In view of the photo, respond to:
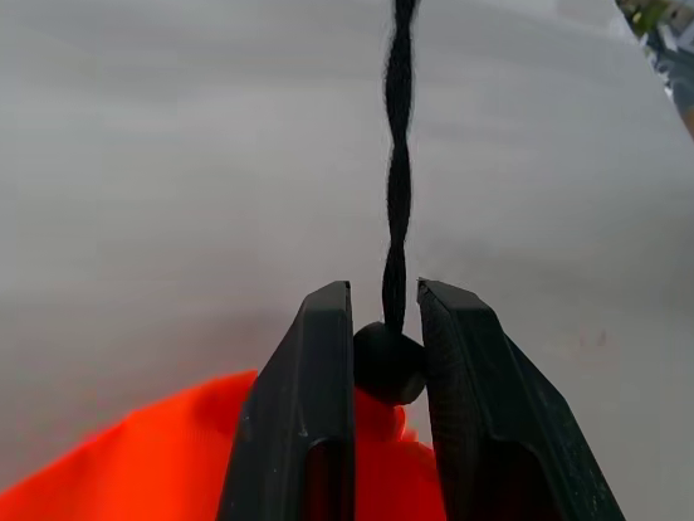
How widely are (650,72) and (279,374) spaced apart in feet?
1.15

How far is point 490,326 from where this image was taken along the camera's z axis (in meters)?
0.08

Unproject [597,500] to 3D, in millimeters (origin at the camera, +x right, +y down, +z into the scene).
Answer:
(29, 28, 58)

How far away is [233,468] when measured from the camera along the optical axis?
0.06m

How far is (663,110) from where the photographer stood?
29.2 cm

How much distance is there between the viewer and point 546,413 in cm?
6.5

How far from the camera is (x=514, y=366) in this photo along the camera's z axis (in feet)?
0.23

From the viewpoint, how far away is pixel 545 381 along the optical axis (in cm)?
6.9

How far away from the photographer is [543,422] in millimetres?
64

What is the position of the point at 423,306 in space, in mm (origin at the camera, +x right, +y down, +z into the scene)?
(14, 9, 95)

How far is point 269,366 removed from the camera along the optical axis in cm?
7.3

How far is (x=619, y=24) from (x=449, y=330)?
37.5cm

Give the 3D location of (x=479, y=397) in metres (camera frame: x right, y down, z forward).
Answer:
(0.017, 0.018, 0.065)

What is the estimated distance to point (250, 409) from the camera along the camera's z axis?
67 millimetres
